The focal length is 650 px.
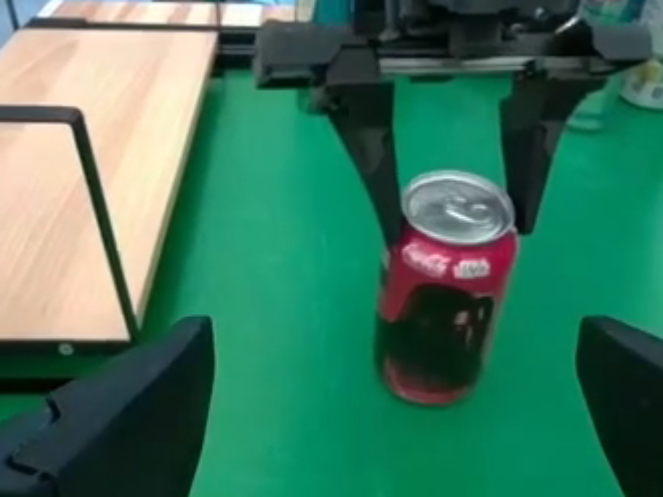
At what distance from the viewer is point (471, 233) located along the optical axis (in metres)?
0.305

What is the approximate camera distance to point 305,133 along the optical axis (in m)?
0.599

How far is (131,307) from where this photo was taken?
0.334m

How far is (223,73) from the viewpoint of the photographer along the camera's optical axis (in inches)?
26.93

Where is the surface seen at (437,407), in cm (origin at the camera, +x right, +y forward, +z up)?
(6.1, 37.6, -9.2)

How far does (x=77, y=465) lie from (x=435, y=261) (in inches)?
9.91

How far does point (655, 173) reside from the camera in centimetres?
58.1

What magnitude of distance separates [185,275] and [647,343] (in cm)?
38.3

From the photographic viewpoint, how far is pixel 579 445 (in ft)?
1.185

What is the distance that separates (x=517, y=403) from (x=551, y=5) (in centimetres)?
23.3

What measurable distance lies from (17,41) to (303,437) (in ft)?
1.607

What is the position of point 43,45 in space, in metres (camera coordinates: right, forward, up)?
(-0.273, 0.609, 0.193)

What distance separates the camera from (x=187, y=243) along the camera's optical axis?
473 millimetres

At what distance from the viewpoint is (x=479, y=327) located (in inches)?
13.04

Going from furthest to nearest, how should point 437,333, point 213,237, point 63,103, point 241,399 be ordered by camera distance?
point 63,103 > point 213,237 > point 241,399 > point 437,333

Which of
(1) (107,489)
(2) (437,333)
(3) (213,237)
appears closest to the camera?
(1) (107,489)

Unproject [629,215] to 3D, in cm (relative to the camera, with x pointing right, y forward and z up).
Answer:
(24.6, 53.0, 2.7)

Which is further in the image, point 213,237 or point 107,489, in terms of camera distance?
point 213,237

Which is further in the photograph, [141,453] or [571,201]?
[571,201]

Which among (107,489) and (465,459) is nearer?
(107,489)

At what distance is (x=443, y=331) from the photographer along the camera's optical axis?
1.081 feet

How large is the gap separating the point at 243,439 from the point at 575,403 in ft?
0.638

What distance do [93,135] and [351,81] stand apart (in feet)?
0.946
